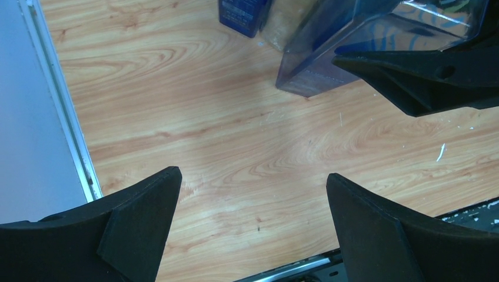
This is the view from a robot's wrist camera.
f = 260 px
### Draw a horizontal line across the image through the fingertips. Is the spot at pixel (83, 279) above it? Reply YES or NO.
NO

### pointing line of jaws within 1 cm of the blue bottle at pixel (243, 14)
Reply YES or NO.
NO

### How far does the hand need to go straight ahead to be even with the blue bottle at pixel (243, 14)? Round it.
25 cm

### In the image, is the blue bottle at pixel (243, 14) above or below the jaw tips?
above

